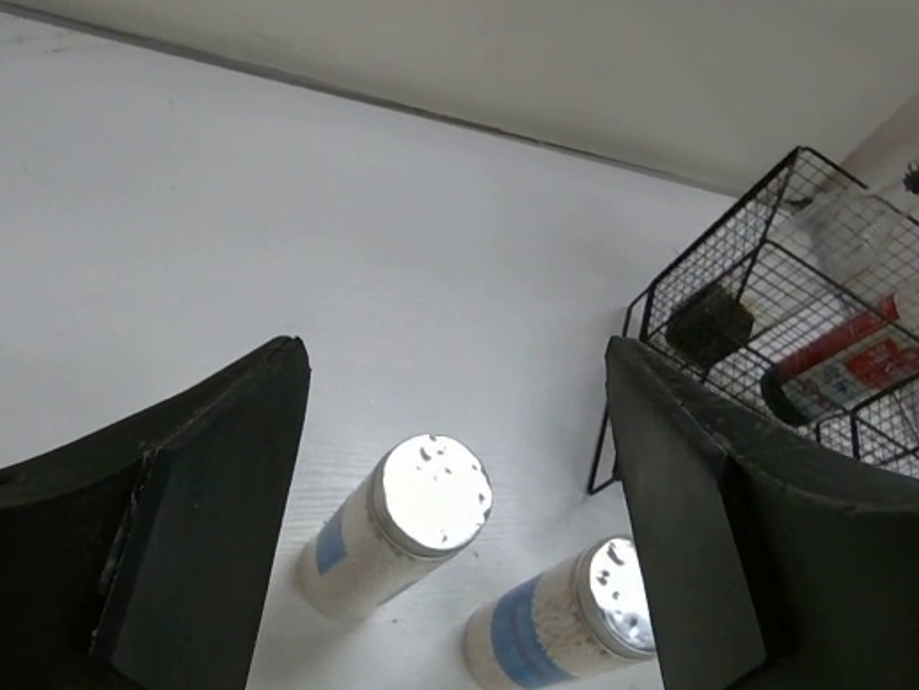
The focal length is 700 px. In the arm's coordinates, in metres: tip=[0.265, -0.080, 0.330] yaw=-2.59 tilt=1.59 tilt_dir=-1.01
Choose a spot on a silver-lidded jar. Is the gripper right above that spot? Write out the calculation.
Silver-lidded jar: at (419, 508)
Going straight down, the gripper lands at: (218, 653)
Offset right in the image ≈ 0.060 m
Offset up in the image ≈ 0.040 m
Image right, in the arm's axes = (cos(yaw), sin(yaw)) = (cos(-2.59), sin(-2.59)) = (-0.852, -0.524)
Image up, in the arm's axes = (-sin(yaw), cos(yaw)) = (0.524, -0.852)
Move = offset right * image right + offset up * image up = 0.060 * (-0.852, -0.524) + 0.040 * (0.524, -0.852) = (-0.030, -0.066) m
Target = tip + move = (0.265, -0.080) + (-0.030, -0.066) = (0.235, -0.146) m
Distance to move = sqrt((-0.030)^2 + (-0.066)^2) = 0.072 m
Lined up (within 0.02 m)? 0.072 >= 0.02, so no
